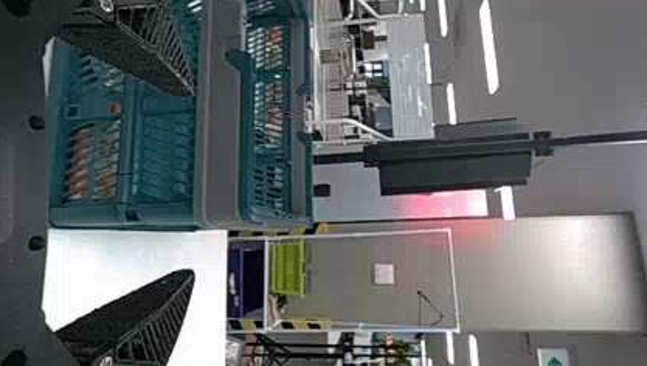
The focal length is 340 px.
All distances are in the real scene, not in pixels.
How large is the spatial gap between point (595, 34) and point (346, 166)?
213.1 cm

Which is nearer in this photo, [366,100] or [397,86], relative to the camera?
[397,86]

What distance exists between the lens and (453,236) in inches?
86.55

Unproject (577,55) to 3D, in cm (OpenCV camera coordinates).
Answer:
(206.5, -103.9, 266.6)

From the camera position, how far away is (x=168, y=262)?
1.945 feet

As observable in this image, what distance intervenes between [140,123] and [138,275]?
0.877 ft

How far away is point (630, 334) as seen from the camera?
204.2 cm

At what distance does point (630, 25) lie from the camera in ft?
7.028

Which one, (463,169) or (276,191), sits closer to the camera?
(276,191)

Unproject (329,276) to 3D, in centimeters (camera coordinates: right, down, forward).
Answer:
(4.4, 64.1, 230.3)

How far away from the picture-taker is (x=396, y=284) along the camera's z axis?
2.204m

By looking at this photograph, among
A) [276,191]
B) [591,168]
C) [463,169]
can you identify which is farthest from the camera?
[591,168]

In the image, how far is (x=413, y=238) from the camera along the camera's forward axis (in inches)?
88.35

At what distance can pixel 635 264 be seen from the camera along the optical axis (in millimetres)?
1972

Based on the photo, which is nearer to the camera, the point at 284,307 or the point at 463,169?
the point at 463,169

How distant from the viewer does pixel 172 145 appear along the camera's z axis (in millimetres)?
369

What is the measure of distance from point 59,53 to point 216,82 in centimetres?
20.7

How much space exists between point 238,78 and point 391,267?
206.9 cm

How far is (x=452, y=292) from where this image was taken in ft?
6.547

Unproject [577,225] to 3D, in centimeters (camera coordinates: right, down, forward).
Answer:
(159.8, 26.8, 206.9)

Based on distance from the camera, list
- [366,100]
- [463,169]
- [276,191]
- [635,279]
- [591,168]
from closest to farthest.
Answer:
1. [276,191]
2. [463,169]
3. [635,279]
4. [591,168]
5. [366,100]

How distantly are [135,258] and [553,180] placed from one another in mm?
3367

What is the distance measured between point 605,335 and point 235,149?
9.997 feet
